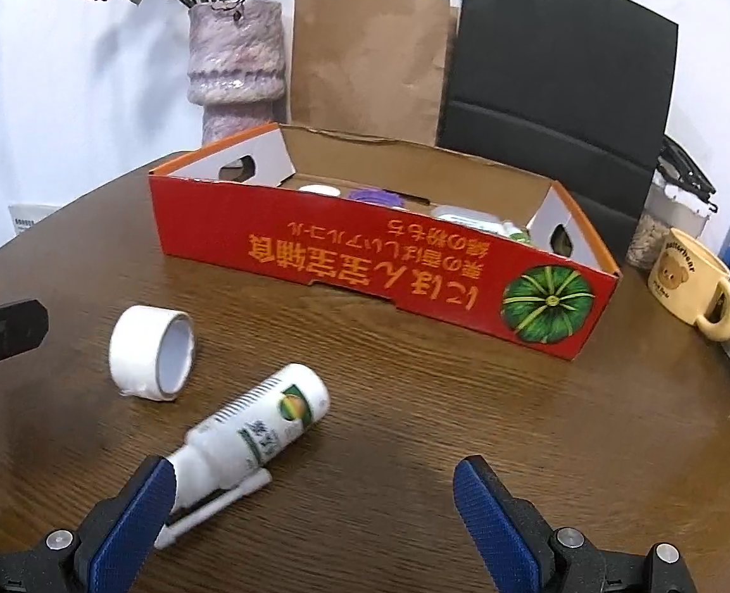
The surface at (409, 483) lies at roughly 0.15 meters from the camera.
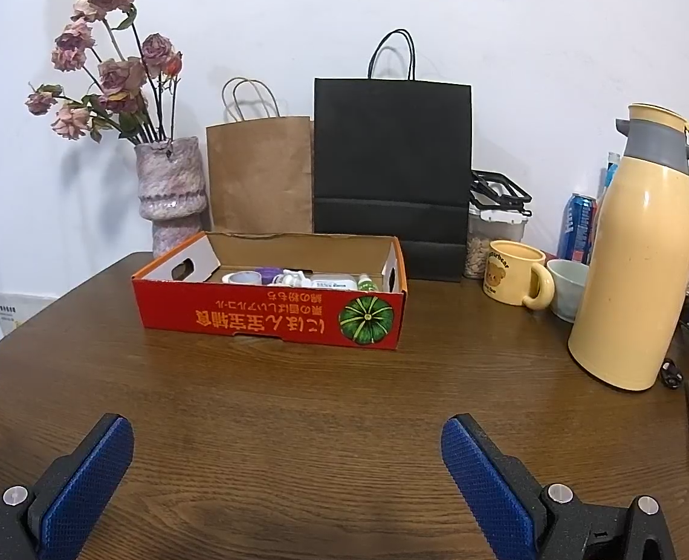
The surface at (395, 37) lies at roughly 0.57 meters from the camera.
